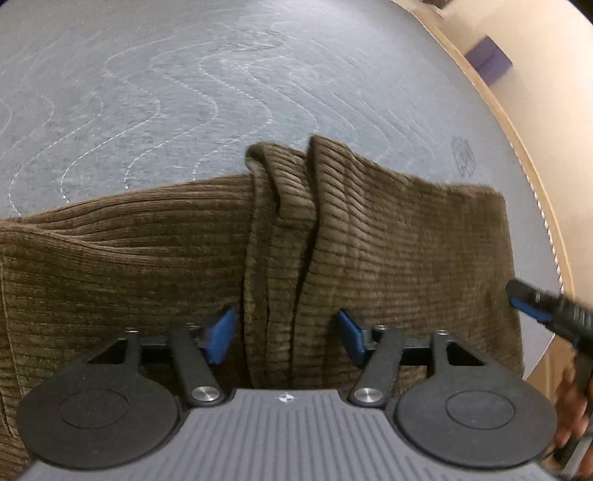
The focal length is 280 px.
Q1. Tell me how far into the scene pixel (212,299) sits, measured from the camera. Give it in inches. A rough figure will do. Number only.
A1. 5

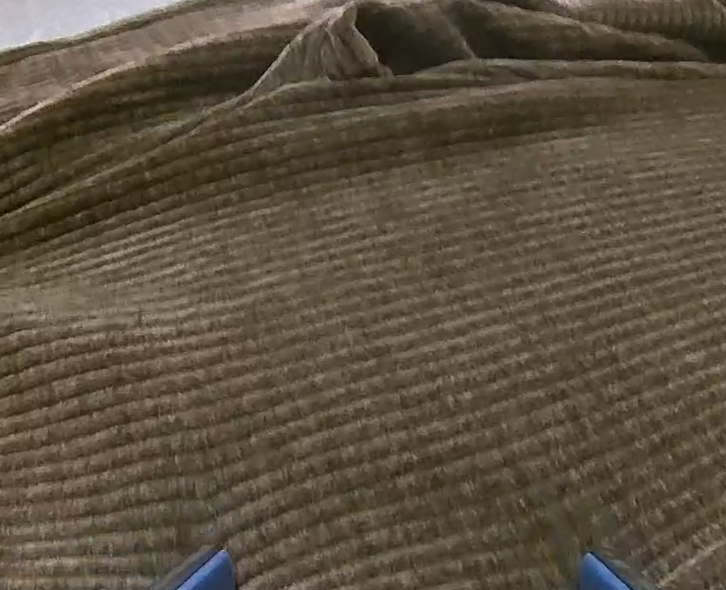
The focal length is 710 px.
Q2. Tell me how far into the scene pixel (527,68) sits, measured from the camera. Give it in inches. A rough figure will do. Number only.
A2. 12

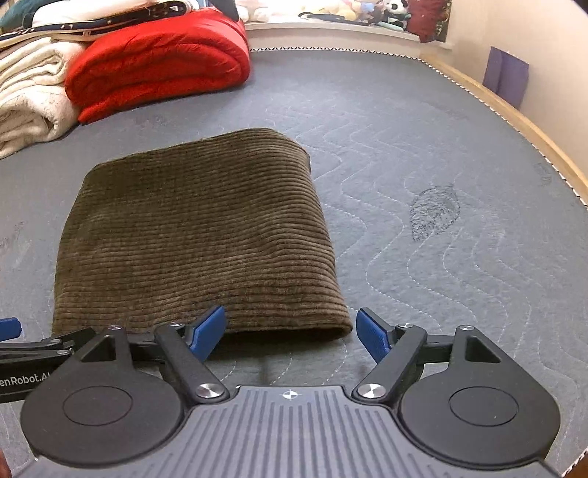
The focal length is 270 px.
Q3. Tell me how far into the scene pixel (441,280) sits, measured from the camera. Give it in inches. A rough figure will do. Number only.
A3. 12

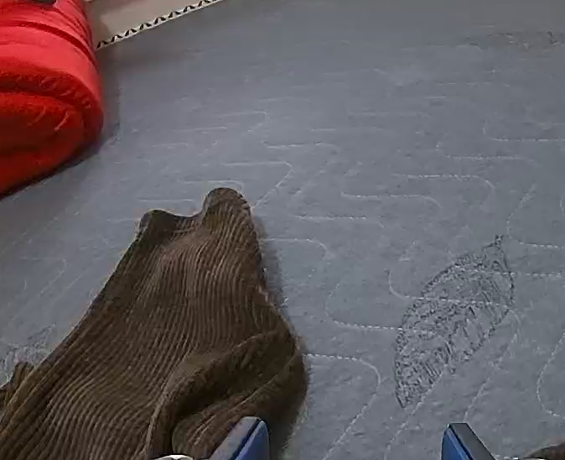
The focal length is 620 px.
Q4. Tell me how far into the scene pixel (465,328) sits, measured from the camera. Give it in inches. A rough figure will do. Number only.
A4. 17

